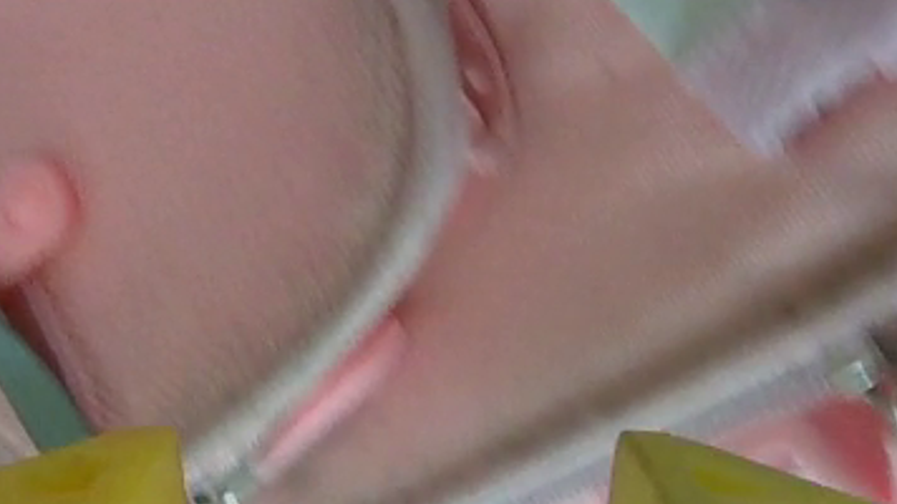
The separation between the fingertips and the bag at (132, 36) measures 7.9 cm.
